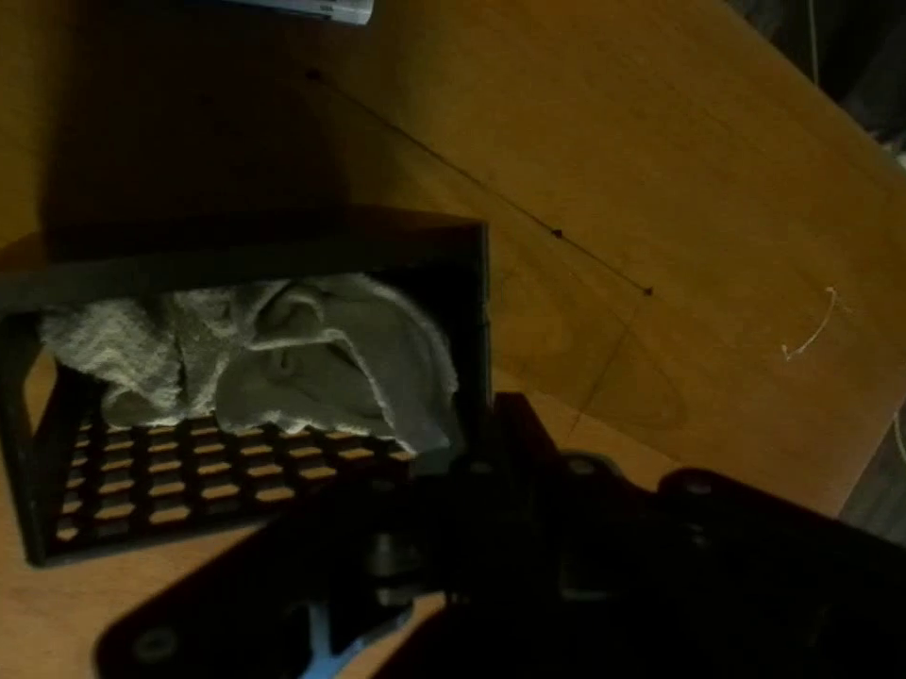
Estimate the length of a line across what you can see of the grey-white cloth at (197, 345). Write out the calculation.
True size ≈ 12.4 cm
Endpoints: (40, 330), (454, 370)
Size in the image = √((454 - 40)² + (370 - 330)²) = 416 px
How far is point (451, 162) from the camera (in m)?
0.33
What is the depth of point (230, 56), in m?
0.29
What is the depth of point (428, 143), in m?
0.32
